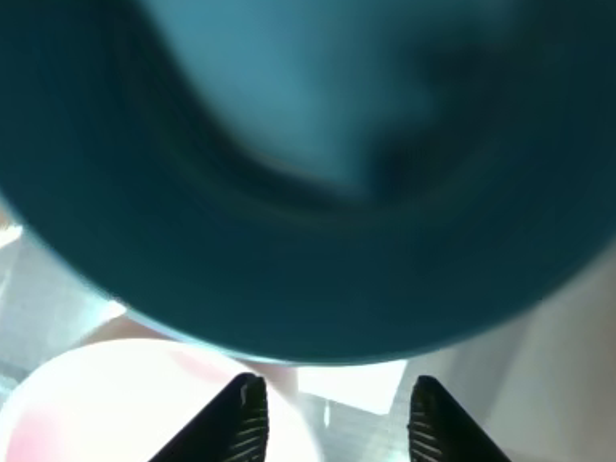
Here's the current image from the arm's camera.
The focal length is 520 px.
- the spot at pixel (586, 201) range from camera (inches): 4.7
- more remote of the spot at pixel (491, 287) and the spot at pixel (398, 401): spot at pixel (398, 401)
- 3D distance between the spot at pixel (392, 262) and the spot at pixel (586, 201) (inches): 2.1
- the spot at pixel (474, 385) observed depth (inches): 8.6
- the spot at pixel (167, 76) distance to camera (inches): 6.5
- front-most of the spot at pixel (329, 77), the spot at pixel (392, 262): spot at pixel (392, 262)
